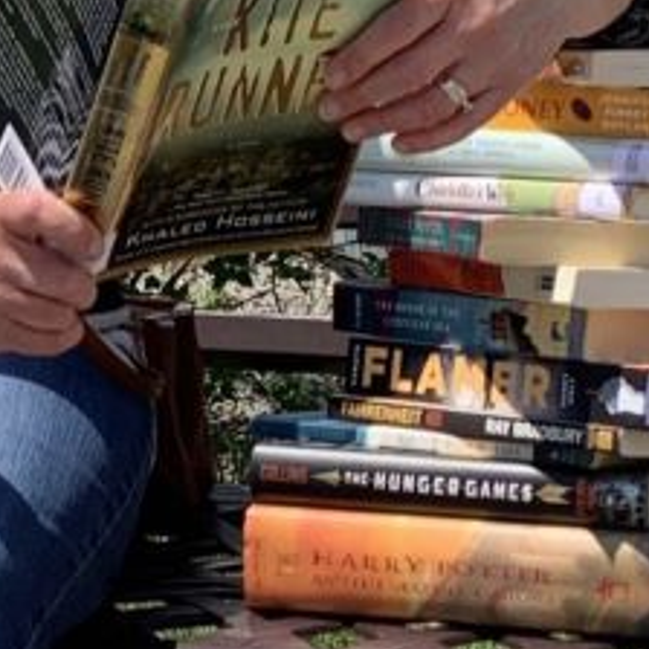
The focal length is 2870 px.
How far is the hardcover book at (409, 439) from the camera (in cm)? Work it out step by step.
Edges: (252, 428), (531, 448)
True size ~ 24.9 cm
Size in the image = sqrt((531 - 252)**2 + (448 - 428)**2) = 280 px
Depth = focal length * true size / size in the image = 2870 * 24.9 / 280 = 255.2 cm
